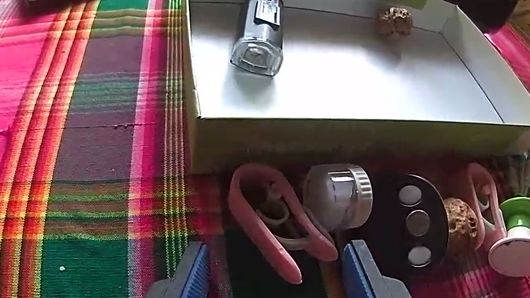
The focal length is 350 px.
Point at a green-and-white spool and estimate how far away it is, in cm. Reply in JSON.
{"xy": [520, 229], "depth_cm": 14.4}
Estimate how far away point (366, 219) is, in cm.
13.2
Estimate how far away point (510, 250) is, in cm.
13.9
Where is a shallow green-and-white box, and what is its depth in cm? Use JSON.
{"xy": [472, 44], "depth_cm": 25.5}
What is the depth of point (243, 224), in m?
0.127
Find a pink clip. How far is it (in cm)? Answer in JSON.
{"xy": [276, 224], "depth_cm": 13.0}
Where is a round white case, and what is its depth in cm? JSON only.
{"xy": [340, 196], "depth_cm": 12.7}
